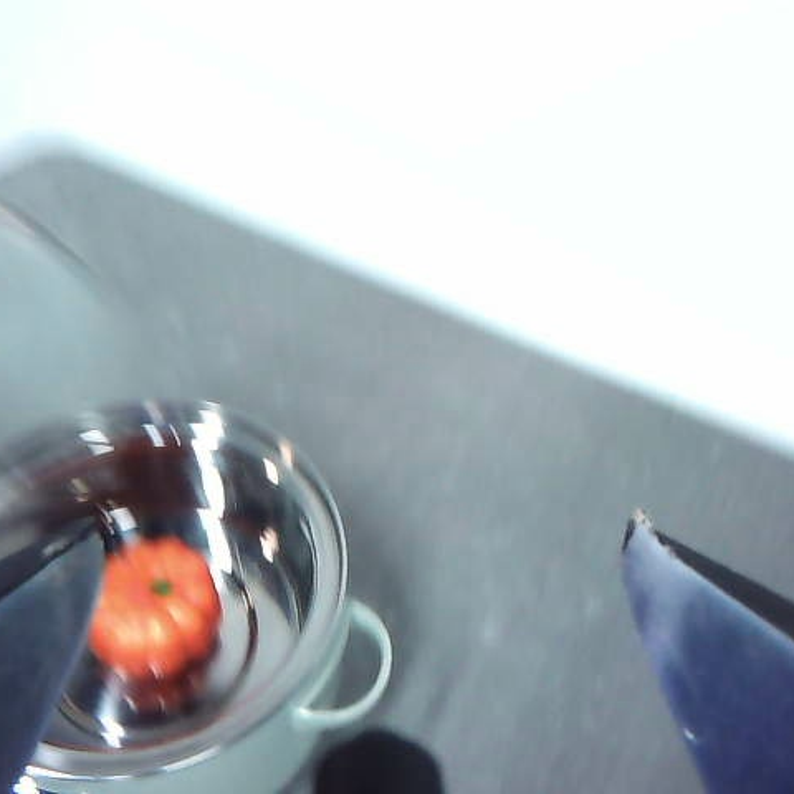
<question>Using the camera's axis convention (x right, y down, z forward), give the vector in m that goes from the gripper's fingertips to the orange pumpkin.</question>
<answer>(-0.121, 0.104, 0.303)</answer>
